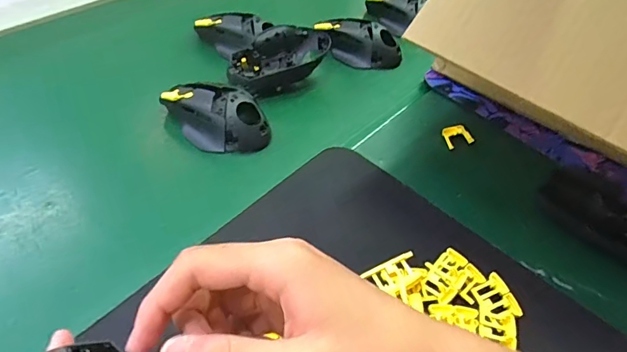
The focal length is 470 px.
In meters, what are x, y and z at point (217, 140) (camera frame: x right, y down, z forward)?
(-0.089, -0.034, 0.442)

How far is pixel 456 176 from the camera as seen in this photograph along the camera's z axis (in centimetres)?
45.2

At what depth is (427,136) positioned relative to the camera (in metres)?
0.486

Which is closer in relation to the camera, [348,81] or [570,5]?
[570,5]

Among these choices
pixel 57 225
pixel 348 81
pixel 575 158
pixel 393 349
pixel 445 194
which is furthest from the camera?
pixel 348 81

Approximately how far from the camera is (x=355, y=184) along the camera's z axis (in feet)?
1.409

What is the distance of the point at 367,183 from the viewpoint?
0.432 metres

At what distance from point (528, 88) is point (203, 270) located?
0.272 meters

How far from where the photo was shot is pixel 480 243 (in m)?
0.401

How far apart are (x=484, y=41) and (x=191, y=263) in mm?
280

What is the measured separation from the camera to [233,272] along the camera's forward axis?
0.216 metres

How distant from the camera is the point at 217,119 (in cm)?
43.7

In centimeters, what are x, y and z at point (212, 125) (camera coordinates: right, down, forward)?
(-9.4, -4.7, 44.1)

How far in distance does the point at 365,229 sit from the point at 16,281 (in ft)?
0.874

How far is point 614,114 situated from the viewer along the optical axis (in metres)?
0.332

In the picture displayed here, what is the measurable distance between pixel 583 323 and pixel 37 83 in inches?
22.78

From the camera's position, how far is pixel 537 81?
35.2 centimetres

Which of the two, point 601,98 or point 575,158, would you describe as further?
point 575,158

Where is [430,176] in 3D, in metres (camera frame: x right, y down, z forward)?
(0.112, 0.001, 0.456)

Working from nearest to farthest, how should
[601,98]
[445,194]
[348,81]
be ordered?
[601,98], [445,194], [348,81]

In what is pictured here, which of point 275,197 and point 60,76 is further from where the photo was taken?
point 60,76

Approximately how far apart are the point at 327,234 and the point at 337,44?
0.921ft

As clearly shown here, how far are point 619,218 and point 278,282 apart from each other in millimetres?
351
